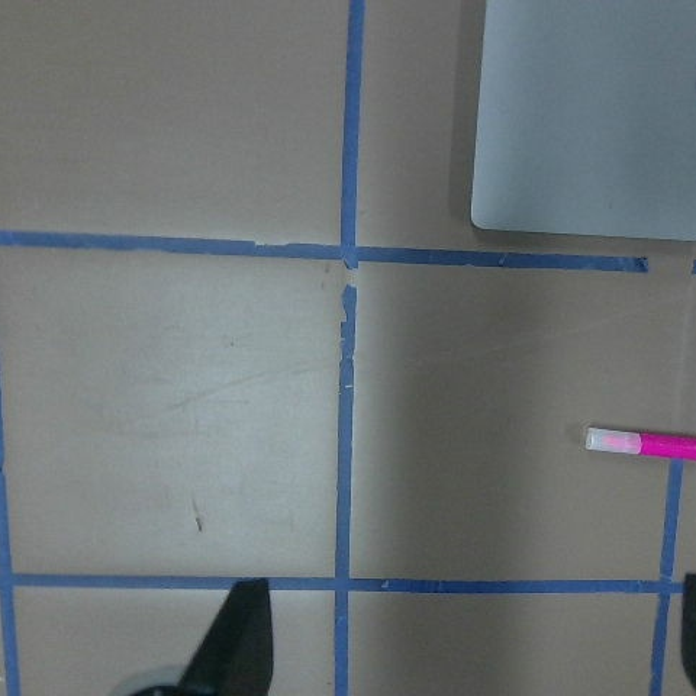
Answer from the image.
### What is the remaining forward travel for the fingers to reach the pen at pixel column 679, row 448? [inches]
About 12.4 inches, forward only.

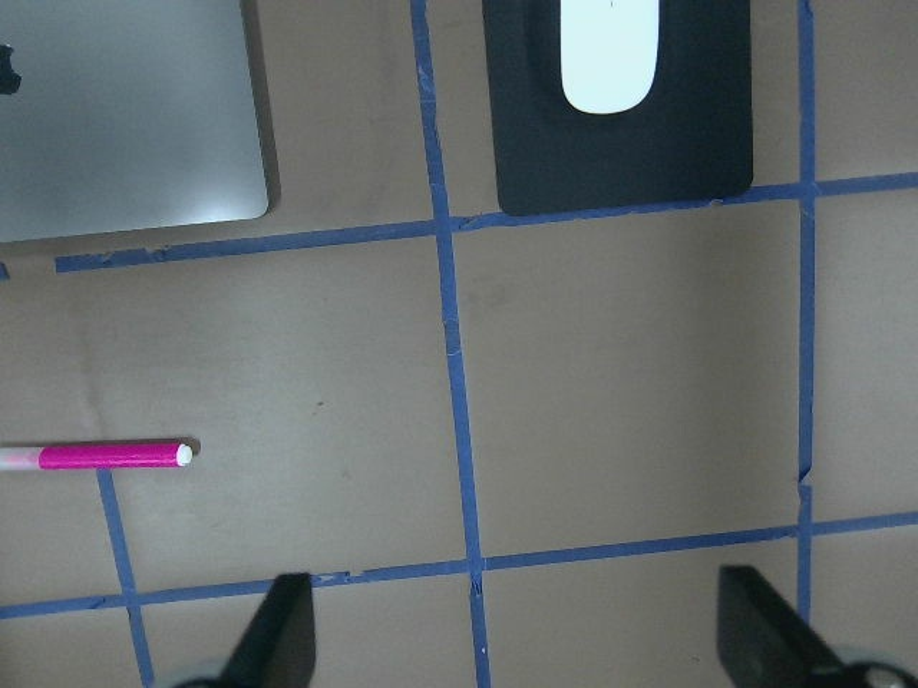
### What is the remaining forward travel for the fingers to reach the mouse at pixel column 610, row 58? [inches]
About 10.4 inches, forward only.

